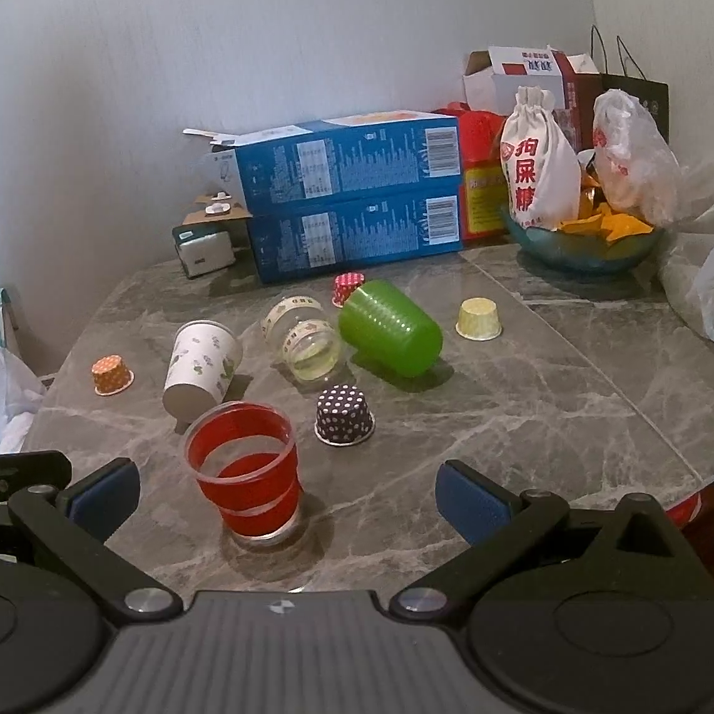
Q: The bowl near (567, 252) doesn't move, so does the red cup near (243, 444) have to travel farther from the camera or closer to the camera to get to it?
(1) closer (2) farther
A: (2) farther
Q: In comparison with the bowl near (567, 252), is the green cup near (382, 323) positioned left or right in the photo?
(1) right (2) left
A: (2) left
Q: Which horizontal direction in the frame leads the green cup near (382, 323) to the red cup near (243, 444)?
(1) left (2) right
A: (1) left
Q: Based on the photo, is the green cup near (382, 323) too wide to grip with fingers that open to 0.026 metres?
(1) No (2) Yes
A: (2) Yes
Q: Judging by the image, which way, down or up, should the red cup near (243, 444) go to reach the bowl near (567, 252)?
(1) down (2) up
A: (2) up
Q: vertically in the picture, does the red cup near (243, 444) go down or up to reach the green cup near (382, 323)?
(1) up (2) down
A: (1) up
